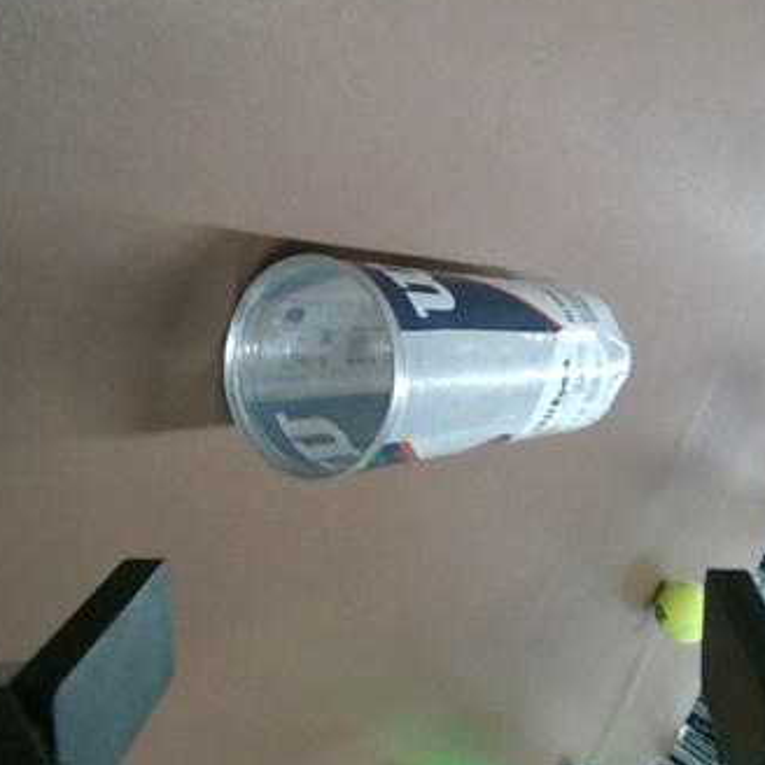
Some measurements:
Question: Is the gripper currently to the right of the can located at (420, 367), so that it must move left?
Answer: yes

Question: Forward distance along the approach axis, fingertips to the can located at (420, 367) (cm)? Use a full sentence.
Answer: The remaining forward travel before the fingers are even with the can located at (420, 367) is 14.9 centimeters.

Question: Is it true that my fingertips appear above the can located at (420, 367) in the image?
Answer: No.

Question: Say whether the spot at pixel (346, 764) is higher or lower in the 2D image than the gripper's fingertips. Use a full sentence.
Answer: The spot at pixel (346, 764) is lower in the 2D image.

